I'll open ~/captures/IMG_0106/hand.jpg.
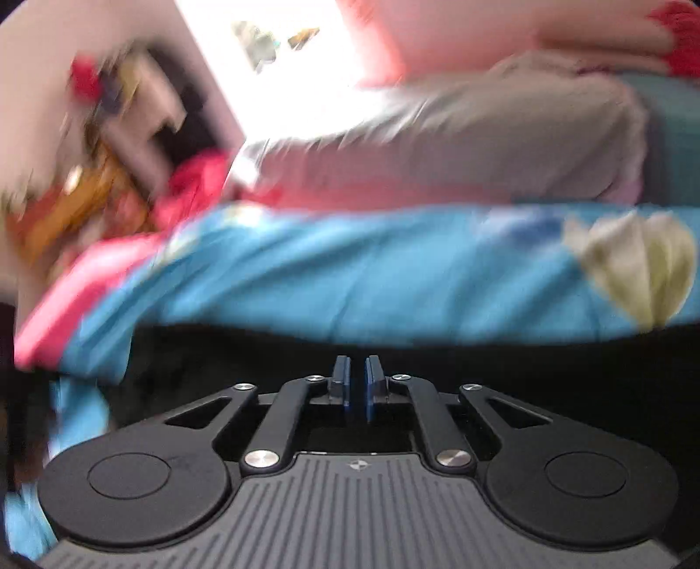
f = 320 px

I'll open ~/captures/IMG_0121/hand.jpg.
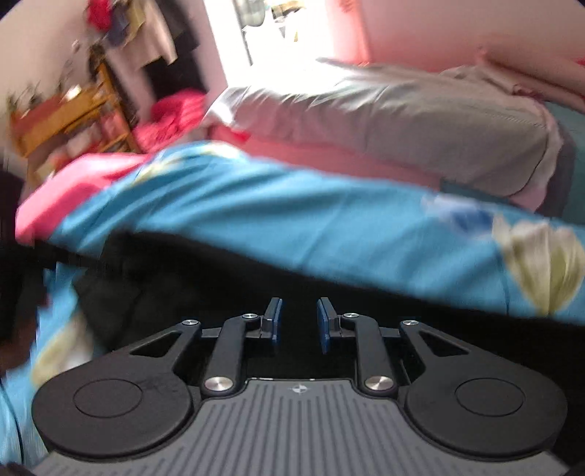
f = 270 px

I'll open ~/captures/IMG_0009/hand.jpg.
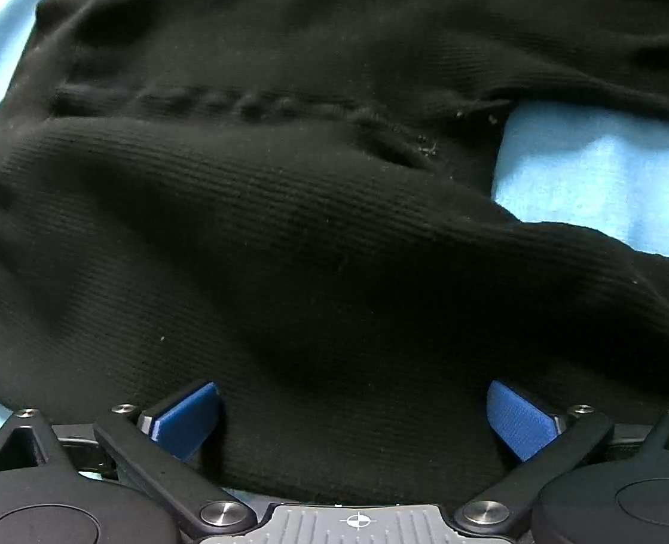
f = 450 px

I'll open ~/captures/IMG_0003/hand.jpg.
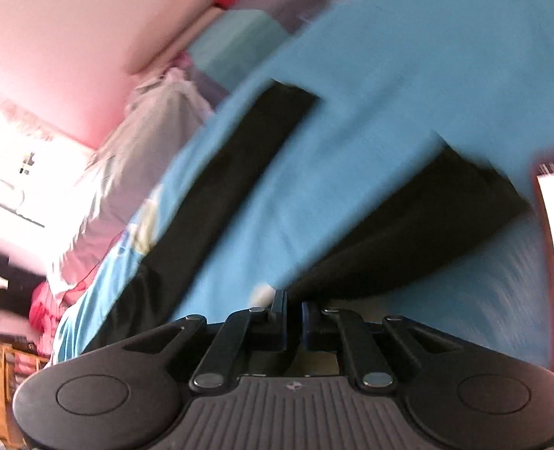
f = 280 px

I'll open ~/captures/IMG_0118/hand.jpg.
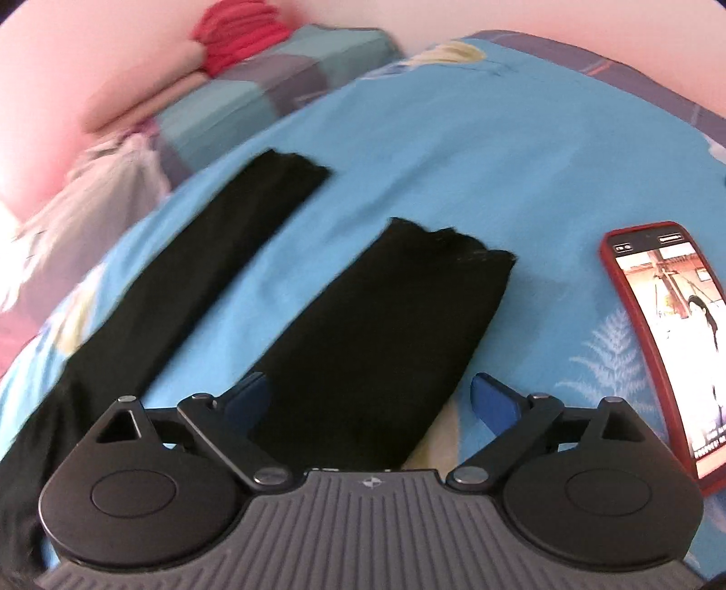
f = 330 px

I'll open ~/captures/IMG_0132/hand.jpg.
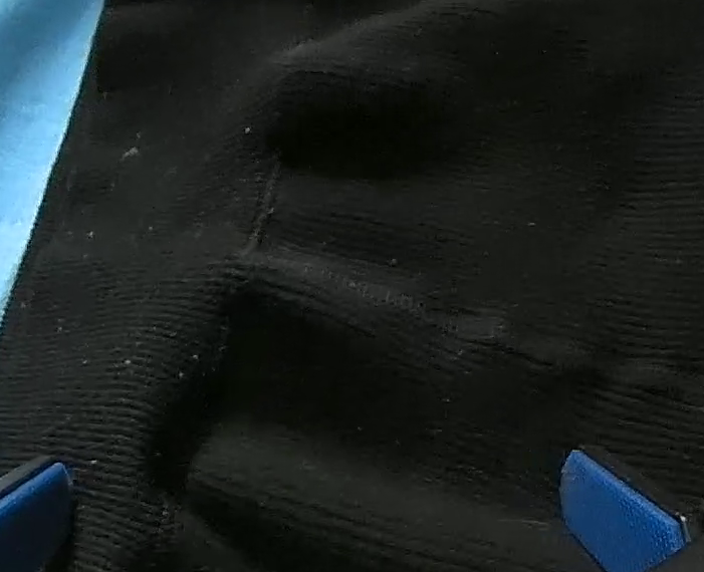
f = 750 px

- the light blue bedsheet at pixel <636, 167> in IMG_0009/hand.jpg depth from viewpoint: 16.4 cm
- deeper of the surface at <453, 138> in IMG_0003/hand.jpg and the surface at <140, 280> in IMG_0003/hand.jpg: the surface at <140, 280> in IMG_0003/hand.jpg
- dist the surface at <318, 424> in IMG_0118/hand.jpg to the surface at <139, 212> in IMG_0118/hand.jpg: 73.7 cm
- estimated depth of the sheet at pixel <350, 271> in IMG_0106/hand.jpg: 26.1 cm
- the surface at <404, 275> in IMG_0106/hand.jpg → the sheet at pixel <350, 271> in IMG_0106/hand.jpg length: 4.9 cm
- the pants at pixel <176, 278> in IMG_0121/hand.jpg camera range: 25.3 cm
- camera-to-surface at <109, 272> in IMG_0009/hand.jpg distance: 15.2 cm
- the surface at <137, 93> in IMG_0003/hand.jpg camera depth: 95.9 cm
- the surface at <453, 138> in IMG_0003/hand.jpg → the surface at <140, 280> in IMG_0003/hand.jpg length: 40.4 cm
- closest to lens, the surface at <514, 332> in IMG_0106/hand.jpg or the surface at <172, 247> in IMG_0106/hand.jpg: the surface at <514, 332> in IMG_0106/hand.jpg
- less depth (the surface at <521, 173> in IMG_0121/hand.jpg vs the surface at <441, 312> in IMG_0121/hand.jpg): the surface at <441, 312> in IMG_0121/hand.jpg
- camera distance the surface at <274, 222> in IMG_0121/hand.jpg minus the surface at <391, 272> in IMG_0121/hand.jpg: 7.4 cm
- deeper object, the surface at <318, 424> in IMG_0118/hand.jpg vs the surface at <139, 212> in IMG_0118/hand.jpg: the surface at <139, 212> in IMG_0118/hand.jpg
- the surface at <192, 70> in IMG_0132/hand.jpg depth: 20.4 cm
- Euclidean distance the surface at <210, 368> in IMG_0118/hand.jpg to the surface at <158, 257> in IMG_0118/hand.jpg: 14.4 cm
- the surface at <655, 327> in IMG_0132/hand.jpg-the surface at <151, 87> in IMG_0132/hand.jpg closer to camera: the surface at <655, 327> in IMG_0132/hand.jpg
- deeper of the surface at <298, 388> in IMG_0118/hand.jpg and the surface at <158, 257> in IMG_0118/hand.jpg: the surface at <158, 257> in IMG_0118/hand.jpg
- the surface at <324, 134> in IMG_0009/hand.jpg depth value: 15.6 cm
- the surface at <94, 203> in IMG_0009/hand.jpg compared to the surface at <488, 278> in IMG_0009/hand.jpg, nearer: the surface at <488, 278> in IMG_0009/hand.jpg
